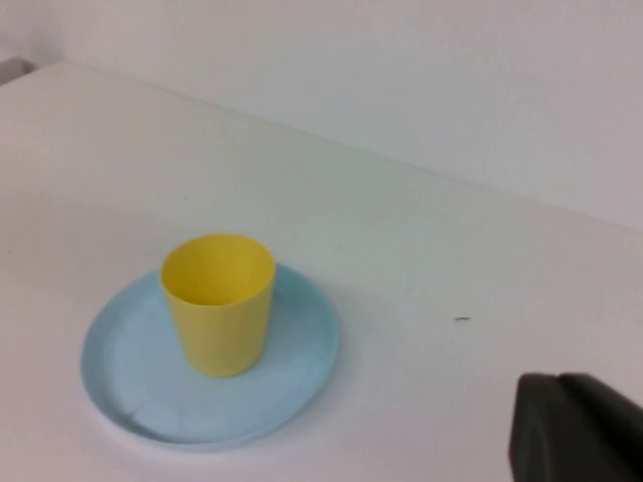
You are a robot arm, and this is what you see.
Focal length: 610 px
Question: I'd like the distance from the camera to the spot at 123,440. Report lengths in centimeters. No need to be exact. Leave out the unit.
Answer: 40

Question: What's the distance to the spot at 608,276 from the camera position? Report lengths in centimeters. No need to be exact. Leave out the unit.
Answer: 53

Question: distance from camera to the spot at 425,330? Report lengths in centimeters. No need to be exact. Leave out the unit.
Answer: 48

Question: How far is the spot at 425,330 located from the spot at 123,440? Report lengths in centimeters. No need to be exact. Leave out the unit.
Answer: 24

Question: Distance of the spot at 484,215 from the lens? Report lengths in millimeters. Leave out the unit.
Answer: 591

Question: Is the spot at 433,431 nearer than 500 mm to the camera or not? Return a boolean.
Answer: true

